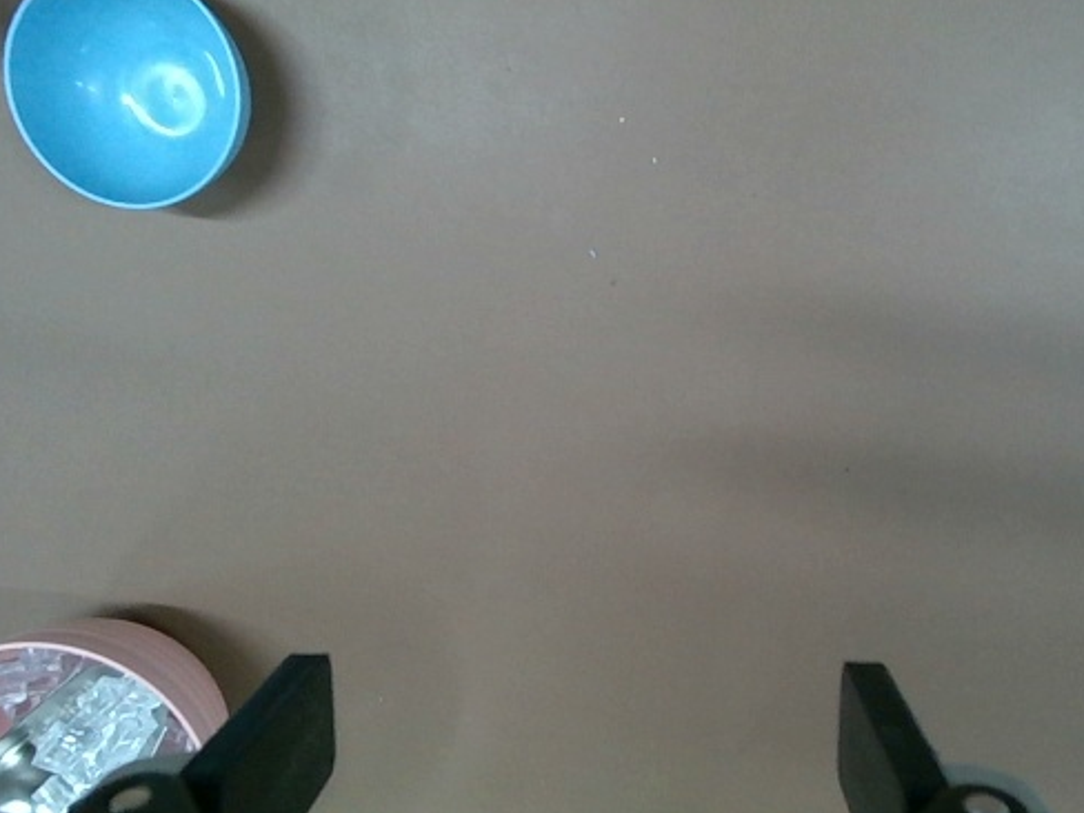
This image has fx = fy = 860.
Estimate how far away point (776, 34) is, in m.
0.531
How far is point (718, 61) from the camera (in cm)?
53.5
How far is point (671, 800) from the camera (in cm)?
65.7
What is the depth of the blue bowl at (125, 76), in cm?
51.4
